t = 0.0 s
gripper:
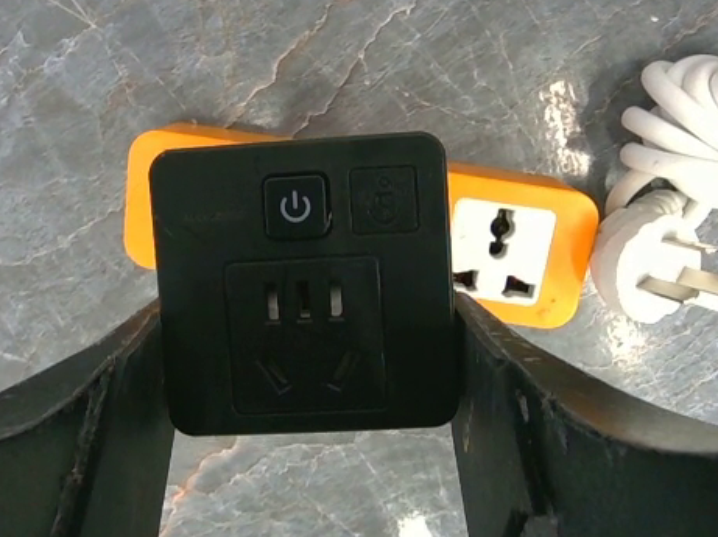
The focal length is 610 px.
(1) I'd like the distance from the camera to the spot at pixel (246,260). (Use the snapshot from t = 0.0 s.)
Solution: Roughly 120mm
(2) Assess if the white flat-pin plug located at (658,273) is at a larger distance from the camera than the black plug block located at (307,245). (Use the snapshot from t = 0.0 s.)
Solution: Yes
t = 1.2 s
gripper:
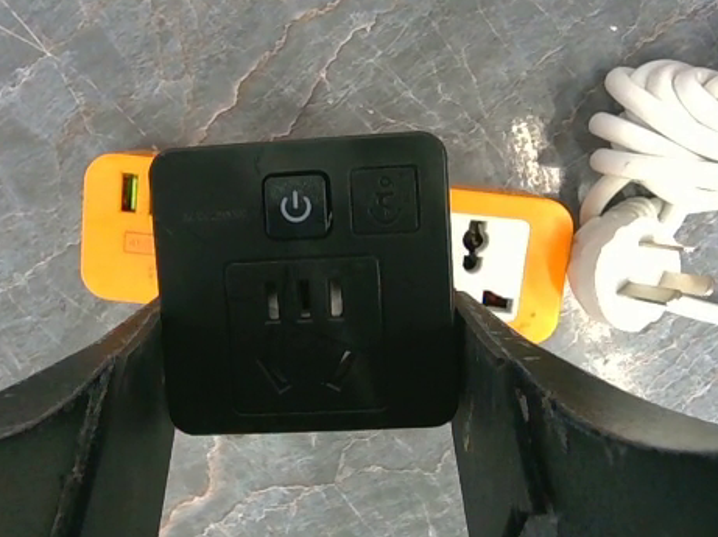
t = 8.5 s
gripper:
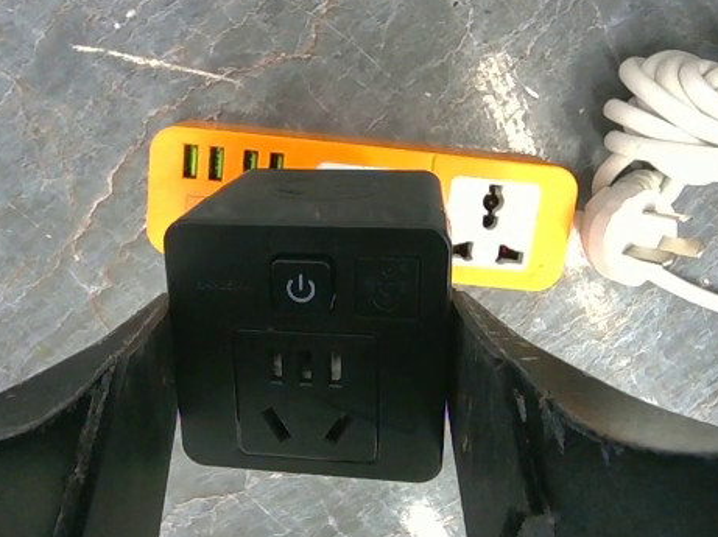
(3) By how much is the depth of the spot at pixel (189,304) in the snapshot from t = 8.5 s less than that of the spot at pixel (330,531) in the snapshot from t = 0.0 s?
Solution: 151mm
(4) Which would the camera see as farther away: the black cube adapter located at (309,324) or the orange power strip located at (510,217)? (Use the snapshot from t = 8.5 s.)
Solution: The orange power strip
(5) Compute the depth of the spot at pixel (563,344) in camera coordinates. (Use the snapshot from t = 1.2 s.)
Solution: Roughly 239mm
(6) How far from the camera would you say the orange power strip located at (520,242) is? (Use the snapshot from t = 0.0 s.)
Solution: Roughly 207mm
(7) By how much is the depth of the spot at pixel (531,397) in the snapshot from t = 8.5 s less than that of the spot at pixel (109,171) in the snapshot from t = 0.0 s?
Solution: 141mm
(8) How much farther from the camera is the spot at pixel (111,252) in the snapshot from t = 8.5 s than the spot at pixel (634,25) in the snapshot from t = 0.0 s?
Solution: 40mm
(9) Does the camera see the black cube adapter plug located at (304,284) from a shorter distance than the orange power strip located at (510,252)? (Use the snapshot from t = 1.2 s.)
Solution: Yes
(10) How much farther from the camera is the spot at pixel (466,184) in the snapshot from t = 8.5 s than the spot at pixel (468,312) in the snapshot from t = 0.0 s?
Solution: 93mm
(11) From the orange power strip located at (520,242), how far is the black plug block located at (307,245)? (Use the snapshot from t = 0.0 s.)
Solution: Roughly 108mm
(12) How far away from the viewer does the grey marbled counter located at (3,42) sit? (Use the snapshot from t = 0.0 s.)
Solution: Roughly 217mm
